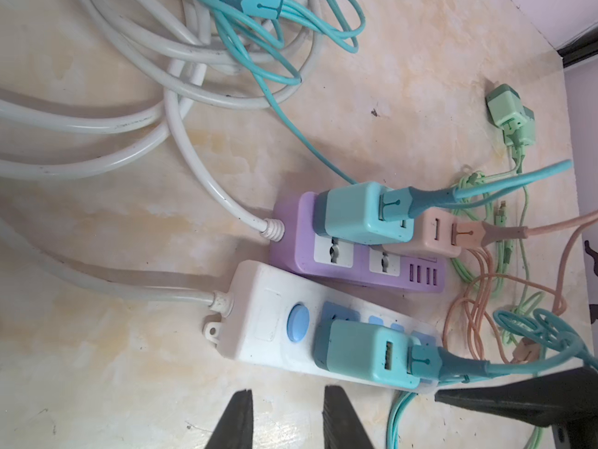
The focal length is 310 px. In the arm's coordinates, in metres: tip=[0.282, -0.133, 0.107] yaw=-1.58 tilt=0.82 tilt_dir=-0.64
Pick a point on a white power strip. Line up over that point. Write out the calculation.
White power strip: pixel (251, 337)
Where the gripper would land: (189, 353)
Offset right in the image ≈ 0.024 m
Offset up in the image ≈ 0.010 m
Image right, in the arm's axes = (cos(yaw), sin(yaw)) = (cos(-1.58), sin(-1.58)) = (-0.009, -1.000)
Image up, in the arm's axes = (-sin(yaw), cos(yaw)) = (1.000, -0.009)
Move = offset right × image right + offset up × image up = 0.024 × (-0.009, -1.000) + 0.010 × (1.000, -0.009) = (0.010, -0.024) m
Goal = tip + move = (0.282, -0.133) + (0.010, -0.024) = (0.292, -0.157) m
Length of the move = √(0.010² + (-0.024)²) = 0.026 m
Lined up already (within 0.02 m)? 0.026 ≥ 0.02, so no
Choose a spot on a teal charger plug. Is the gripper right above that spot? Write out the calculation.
Teal charger plug: pixel (347, 219)
Where the gripper would land: (189, 353)
Offset right in the image ≈ 0.063 m
Offset up in the image ≈ 0.069 m
Image right, in the arm's axes = (cos(yaw), sin(yaw)) = (cos(-1.58), sin(-1.58)) = (-0.009, -1.000)
Image up, in the arm's axes = (-sin(yaw), cos(yaw)) = (1.000, -0.009)
Move = offset right × image right + offset up × image up = 0.063 × (-0.009, -1.000) + 0.069 × (1.000, -0.009) = (0.068, -0.064) m
Goal = tip + move = (0.282, -0.133) + (0.068, -0.064) = (0.350, -0.197) m
Length of the move = √(0.068² + (-0.064)²) = 0.093 m
Lined up (within 0.02 m)? 0.093 ≥ 0.02, so no
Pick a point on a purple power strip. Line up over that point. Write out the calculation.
Purple power strip: pixel (301, 253)
Where the gripper would land: (189, 353)
Offset right in the image ≈ 0.056 m
Offset up in the image ≈ 0.054 m
Image right, in the arm's axes = (cos(yaw), sin(yaw)) = (cos(-1.58), sin(-1.58)) = (-0.009, -1.000)
Image up, in the arm's axes = (-sin(yaw), cos(yaw)) = (1.000, -0.009)
Move = offset right × image right + offset up × image up = 0.056 × (-0.009, -1.000) + 0.054 × (1.000, -0.009) = (0.053, -0.056) m
Goal = tip + move = (0.282, -0.133) + (0.053, -0.056) = (0.335, -0.189) m
Length of the move = √(0.053² + (-0.056)²) = 0.077 m
Lined up already (within 0.02 m)? 0.077 ≥ 0.02, so no
